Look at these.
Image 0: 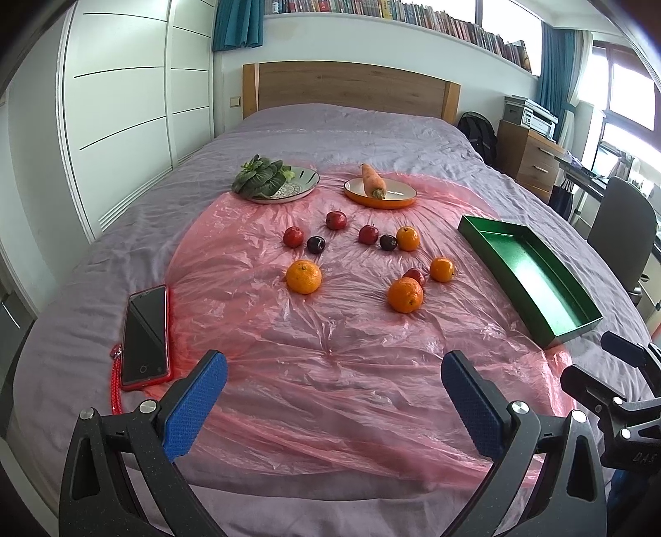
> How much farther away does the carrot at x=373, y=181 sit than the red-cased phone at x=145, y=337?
270 millimetres
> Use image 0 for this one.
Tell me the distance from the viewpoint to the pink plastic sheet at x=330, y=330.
274 millimetres
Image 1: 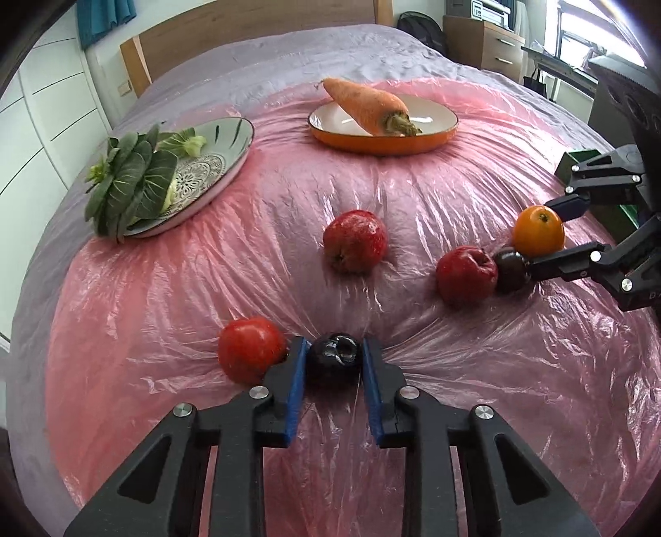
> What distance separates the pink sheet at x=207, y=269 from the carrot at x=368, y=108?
202 millimetres
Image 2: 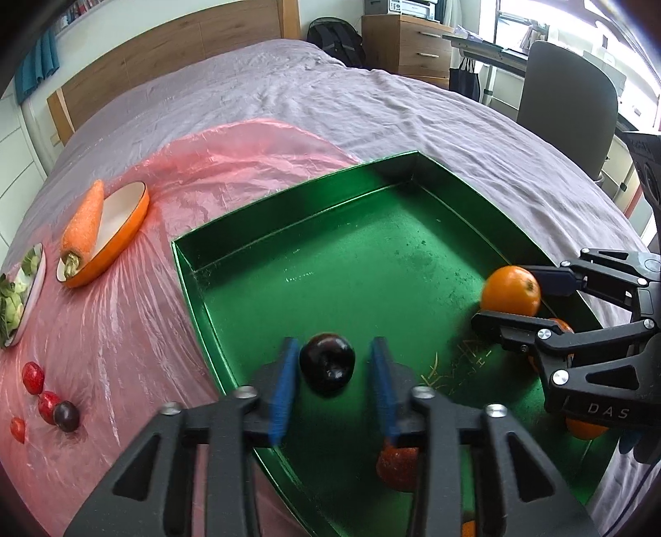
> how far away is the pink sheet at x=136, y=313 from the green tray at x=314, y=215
160 millimetres
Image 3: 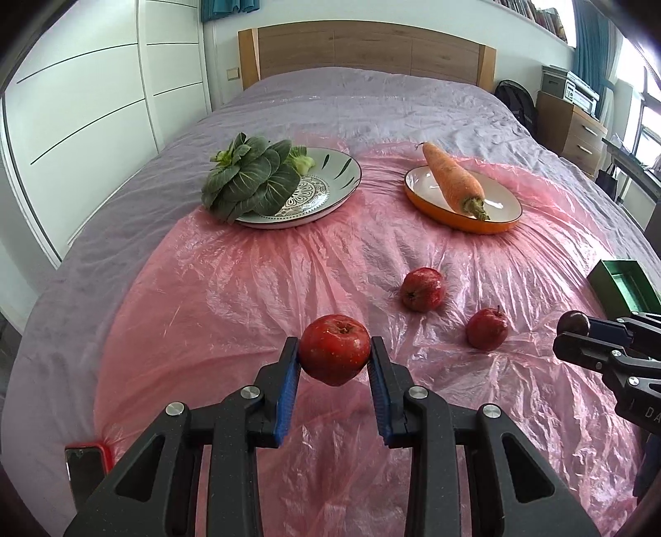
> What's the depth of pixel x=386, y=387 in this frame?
81 millimetres
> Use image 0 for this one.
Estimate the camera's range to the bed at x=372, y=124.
1204 millimetres
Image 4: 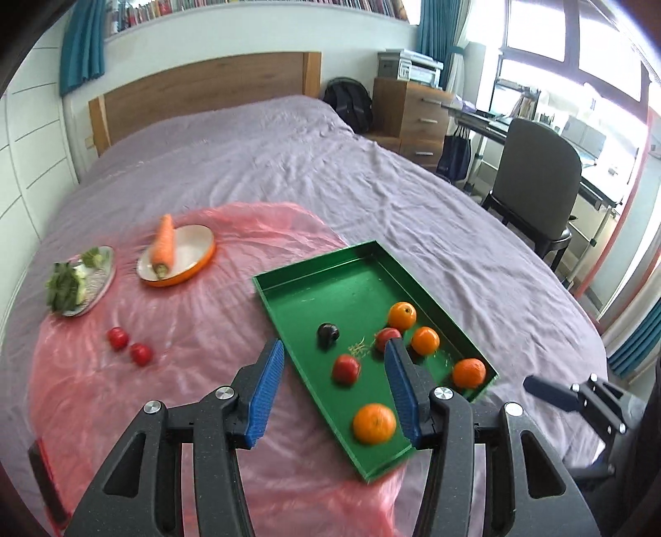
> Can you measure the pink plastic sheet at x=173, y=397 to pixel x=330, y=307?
251 millimetres
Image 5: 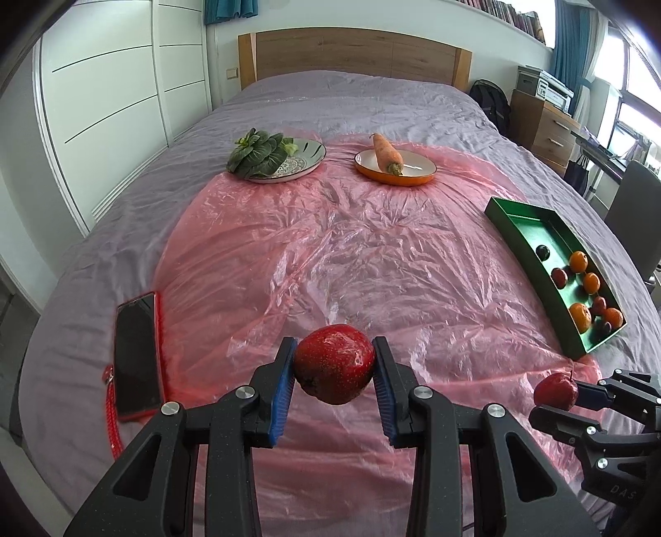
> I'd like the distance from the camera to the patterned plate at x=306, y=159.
515 millimetres
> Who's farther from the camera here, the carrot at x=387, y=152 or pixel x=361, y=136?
Pixel x=361, y=136
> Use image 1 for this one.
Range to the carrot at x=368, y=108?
202 millimetres
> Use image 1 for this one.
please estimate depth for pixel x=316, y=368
106 millimetres
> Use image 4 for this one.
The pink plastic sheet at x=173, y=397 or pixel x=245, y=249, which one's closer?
The pink plastic sheet at x=173, y=397
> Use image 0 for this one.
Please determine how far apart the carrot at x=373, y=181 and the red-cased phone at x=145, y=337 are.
512 millimetres
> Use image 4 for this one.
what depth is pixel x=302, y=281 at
394 millimetres
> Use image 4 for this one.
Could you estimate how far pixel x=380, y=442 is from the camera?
220 millimetres
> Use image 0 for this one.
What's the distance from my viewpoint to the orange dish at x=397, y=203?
512 millimetres
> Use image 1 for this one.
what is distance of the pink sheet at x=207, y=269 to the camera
141 millimetres
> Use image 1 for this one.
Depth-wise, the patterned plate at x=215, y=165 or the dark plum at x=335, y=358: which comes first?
The dark plum
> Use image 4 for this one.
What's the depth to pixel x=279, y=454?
219 millimetres
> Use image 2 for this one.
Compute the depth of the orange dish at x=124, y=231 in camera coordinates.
194 millimetres
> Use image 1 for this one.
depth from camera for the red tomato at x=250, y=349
97 millimetres
